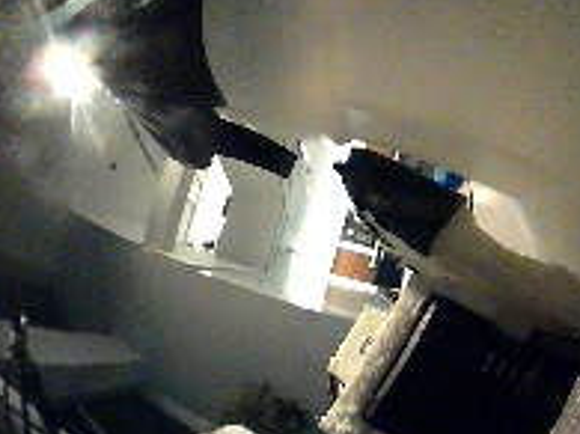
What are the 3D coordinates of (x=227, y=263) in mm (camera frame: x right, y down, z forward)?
(-978, 681, 3454)

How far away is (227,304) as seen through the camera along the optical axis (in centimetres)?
214.0

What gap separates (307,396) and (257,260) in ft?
6.967

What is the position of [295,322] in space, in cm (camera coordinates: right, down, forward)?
(2.0, 96.7, 194.6)

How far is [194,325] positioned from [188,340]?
18.8 cm

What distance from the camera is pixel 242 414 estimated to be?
177.1 centimetres

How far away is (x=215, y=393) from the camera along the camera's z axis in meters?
1.895

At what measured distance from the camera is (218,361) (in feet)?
6.532

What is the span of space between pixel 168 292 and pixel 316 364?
1754 millimetres

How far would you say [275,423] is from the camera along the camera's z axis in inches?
66.82

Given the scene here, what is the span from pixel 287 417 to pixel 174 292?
1.739 meters

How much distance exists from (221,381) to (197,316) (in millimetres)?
705

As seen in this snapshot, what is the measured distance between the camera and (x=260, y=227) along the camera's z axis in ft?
11.840

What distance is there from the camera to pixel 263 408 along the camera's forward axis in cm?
176.3

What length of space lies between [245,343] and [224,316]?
33.2 centimetres

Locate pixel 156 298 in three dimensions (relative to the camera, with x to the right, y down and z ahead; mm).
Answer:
(-1569, 850, 2345)

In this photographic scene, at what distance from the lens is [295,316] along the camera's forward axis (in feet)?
6.442

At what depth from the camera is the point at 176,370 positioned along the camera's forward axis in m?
2.061
